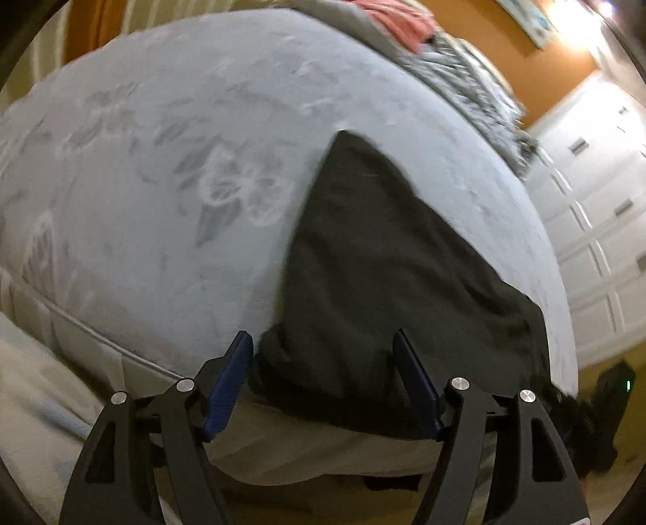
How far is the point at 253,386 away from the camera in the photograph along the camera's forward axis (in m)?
0.108

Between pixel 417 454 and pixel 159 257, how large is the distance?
198 millimetres

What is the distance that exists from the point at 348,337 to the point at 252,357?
4.8 cm

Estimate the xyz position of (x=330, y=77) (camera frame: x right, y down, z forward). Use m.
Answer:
(0.010, -0.309, 0.308)

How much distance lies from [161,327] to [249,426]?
0.064m

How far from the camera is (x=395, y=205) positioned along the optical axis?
0.186m

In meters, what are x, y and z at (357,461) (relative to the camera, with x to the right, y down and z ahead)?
(0.020, 0.114, 0.117)

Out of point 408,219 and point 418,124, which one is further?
point 418,124

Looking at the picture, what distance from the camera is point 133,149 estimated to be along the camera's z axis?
0.393 ft

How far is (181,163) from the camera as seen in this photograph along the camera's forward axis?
13.4 cm

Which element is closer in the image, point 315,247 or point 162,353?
point 162,353

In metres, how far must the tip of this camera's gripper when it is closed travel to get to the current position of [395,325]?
0.041

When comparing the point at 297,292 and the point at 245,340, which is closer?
the point at 245,340

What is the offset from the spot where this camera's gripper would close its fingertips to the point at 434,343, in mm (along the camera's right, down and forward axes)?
(67, 9, 5)

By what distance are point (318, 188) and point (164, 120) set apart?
140mm

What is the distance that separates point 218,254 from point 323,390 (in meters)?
0.087

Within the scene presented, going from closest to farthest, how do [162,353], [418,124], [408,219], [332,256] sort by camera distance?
[162,353]
[332,256]
[408,219]
[418,124]

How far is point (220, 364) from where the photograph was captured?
0.081 m

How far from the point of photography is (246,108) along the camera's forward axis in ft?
0.601

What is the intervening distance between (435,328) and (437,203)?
0.609 ft

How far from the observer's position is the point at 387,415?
0.106 meters

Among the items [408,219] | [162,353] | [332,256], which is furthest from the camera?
[408,219]

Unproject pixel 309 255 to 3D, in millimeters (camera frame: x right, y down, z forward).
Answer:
(-9, -10, 145)

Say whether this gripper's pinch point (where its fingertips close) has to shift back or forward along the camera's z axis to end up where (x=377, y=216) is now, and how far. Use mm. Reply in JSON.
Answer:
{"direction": "forward", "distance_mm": 44}

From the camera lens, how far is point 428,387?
7.1cm

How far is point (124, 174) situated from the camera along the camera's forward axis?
0.367ft

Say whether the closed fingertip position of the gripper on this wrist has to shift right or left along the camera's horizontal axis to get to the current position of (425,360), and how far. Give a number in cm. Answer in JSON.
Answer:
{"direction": "right", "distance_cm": 3.9}
